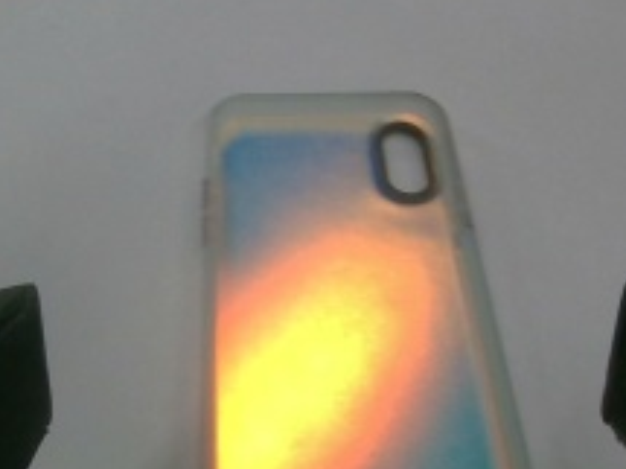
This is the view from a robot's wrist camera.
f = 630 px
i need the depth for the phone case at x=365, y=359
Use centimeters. 16.3
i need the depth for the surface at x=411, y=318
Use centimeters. 17.1
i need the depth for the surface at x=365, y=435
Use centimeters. 15.2
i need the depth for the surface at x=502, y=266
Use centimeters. 18.5
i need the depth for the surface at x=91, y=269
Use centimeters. 17.0
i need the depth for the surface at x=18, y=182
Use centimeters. 18.5
